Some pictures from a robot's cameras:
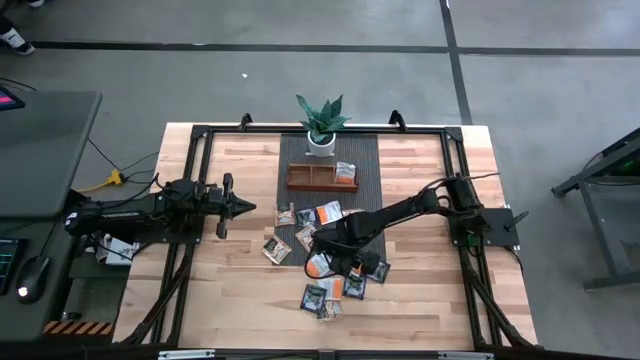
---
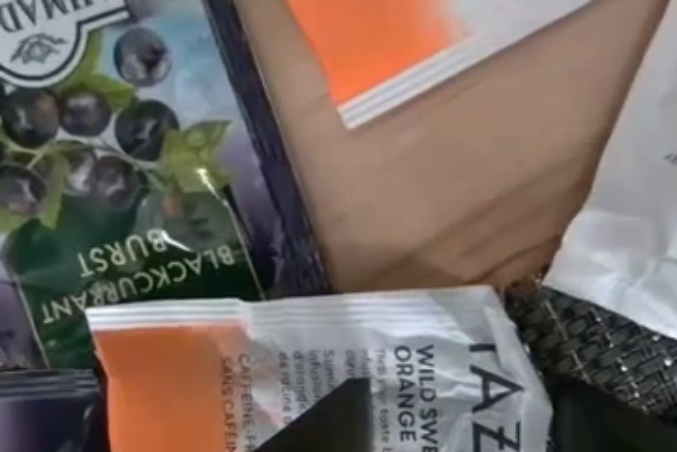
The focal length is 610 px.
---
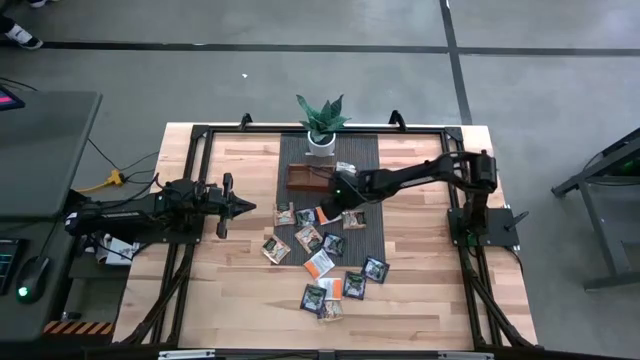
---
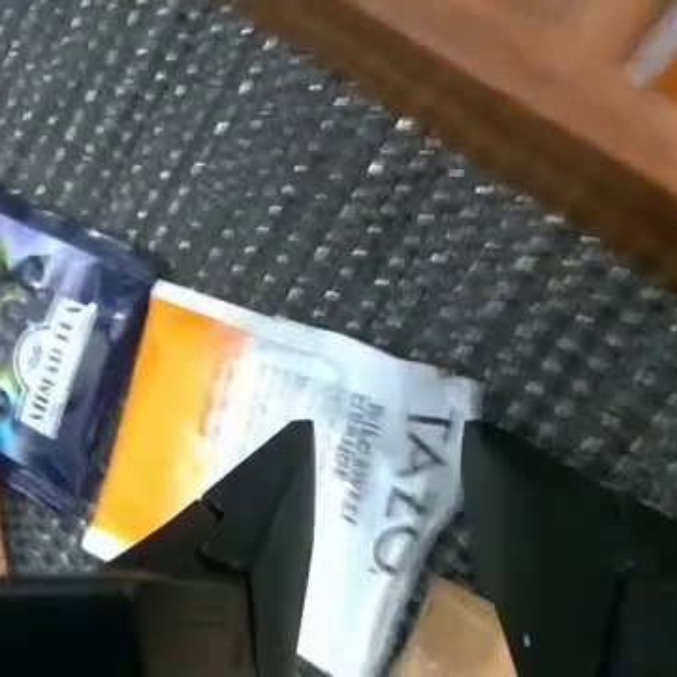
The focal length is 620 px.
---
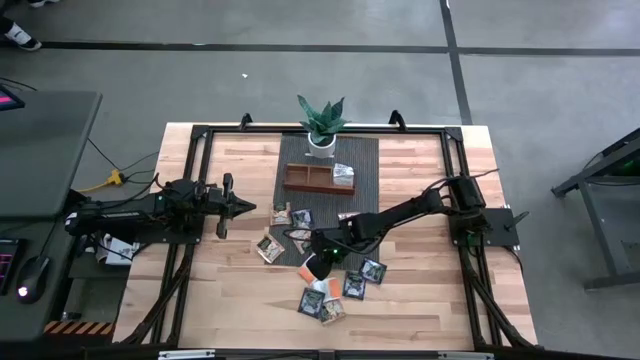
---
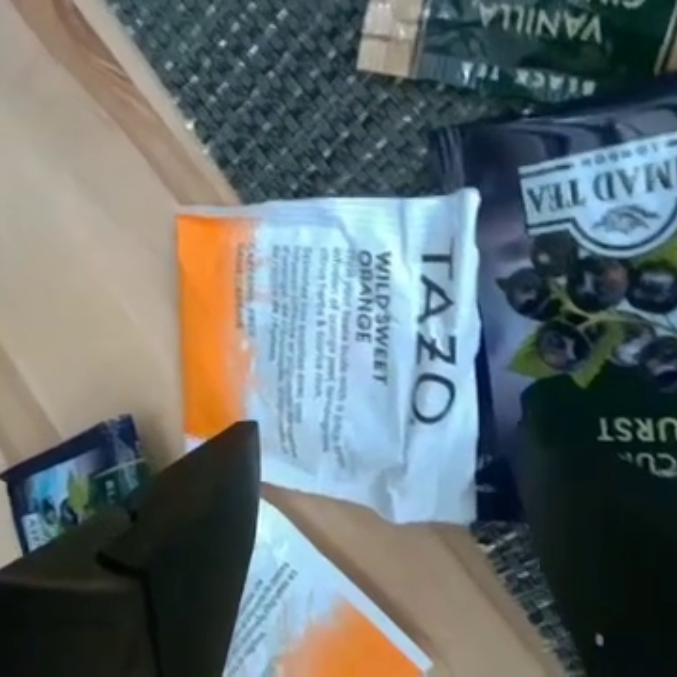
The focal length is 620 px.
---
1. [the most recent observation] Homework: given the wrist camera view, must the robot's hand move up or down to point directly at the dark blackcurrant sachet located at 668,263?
up
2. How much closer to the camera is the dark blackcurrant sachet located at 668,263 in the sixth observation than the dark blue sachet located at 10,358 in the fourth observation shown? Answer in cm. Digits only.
5.6
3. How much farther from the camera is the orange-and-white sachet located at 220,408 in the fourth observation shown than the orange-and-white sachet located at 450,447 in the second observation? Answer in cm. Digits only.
3.1
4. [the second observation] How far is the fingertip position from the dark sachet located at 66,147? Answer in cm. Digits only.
8.3
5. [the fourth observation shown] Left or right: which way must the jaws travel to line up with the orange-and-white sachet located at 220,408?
left
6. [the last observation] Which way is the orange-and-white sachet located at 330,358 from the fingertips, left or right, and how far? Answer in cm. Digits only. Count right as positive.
-1.2
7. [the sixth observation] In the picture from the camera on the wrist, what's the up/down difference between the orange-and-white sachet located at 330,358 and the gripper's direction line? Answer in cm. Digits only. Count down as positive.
-0.6
